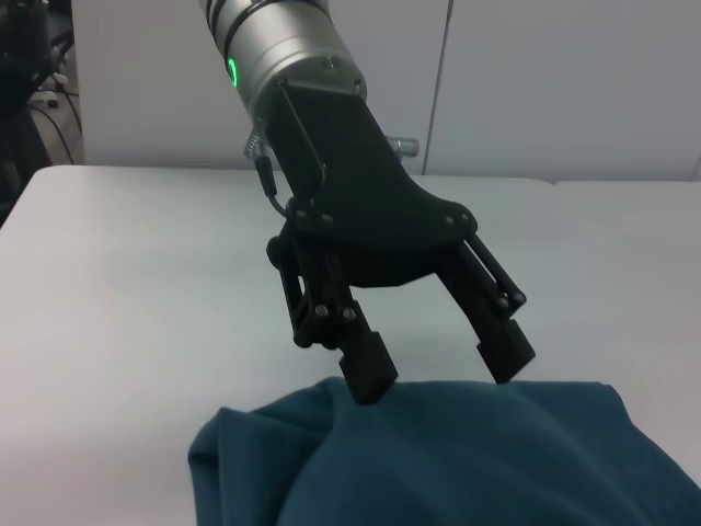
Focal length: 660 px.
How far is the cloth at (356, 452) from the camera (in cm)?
35.7
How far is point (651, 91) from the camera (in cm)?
82.8
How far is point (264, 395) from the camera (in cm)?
39.6
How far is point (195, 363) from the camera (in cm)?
41.8
